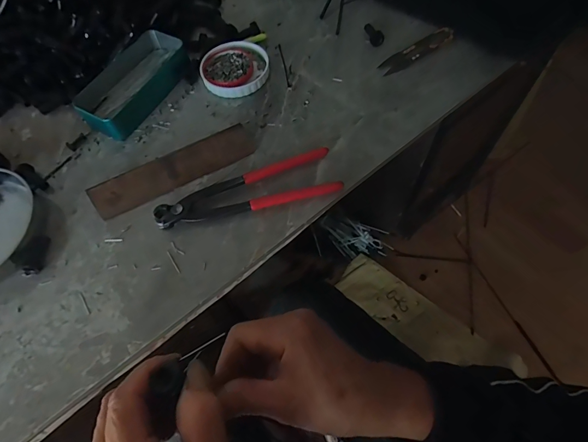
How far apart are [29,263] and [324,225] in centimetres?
94.3

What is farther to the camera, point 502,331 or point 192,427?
point 502,331

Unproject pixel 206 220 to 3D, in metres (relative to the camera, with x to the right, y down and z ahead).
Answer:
(-0.094, -0.001, 0.396)

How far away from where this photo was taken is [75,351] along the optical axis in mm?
347

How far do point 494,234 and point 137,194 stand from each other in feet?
4.042

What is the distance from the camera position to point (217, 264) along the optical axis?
0.376 metres

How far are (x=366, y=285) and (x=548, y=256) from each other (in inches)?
22.74

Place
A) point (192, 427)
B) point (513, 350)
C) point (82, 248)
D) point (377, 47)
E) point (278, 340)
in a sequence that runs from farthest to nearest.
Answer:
point (513, 350)
point (377, 47)
point (82, 248)
point (278, 340)
point (192, 427)

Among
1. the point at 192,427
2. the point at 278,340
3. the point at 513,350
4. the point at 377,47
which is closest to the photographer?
the point at 192,427

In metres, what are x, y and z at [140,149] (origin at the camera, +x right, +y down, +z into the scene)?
(-0.189, -0.088, 0.456)

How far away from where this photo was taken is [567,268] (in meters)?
1.137

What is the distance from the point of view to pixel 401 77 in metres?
0.486

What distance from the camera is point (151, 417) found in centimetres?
19.5

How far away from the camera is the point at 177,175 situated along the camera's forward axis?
418 mm

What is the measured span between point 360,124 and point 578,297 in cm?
107.3

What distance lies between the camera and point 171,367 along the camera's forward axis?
8.39 inches

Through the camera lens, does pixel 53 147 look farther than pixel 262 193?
Yes

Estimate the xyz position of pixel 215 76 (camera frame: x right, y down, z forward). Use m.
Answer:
(-0.106, -0.193, 0.496)

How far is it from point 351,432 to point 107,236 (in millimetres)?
314

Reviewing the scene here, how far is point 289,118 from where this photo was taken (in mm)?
461

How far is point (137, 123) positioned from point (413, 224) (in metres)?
0.953

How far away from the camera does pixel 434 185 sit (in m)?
1.218

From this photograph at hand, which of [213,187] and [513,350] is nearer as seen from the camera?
[213,187]
